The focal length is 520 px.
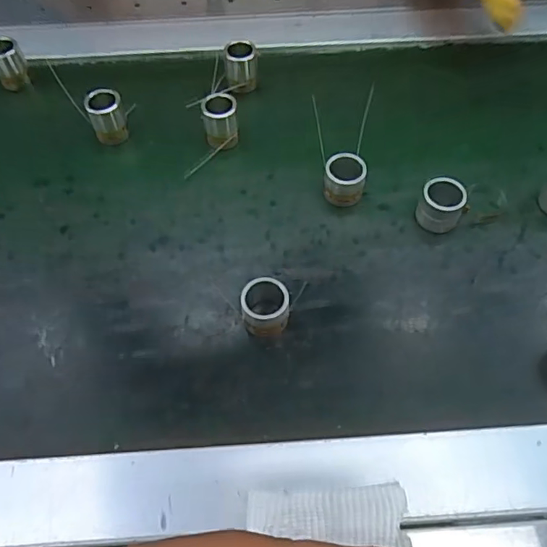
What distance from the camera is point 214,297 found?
0.984ft

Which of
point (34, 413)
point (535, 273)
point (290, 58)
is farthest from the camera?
point (290, 58)

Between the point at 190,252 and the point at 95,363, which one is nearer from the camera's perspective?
the point at 95,363

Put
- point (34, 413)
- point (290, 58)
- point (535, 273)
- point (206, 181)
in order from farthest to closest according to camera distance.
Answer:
point (290, 58)
point (206, 181)
point (535, 273)
point (34, 413)

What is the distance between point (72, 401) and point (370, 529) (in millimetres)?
159

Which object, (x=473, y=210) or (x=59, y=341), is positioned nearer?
(x=59, y=341)

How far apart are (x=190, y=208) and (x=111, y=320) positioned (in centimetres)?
8.7

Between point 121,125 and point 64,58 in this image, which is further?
point 64,58

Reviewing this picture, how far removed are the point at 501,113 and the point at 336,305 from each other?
198 mm

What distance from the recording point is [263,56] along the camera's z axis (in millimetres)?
403

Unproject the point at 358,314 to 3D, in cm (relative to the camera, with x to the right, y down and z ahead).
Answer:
(4.7, 2.2, 28.7)

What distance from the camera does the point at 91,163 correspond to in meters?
0.354

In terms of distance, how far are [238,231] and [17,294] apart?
0.133 metres

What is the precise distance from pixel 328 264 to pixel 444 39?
9.28 inches

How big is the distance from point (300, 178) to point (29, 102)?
21.7 centimetres

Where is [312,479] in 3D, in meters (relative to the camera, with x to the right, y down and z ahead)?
(0.018, 0.093, 0.235)

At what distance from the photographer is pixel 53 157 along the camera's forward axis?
35.6cm

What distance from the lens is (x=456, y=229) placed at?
1.051ft

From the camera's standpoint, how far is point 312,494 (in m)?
0.231

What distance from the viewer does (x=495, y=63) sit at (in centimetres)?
40.2

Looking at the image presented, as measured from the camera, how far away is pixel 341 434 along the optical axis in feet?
0.835

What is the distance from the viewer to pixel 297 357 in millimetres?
277

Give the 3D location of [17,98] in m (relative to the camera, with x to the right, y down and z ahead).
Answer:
(-0.192, -0.131, 0.392)
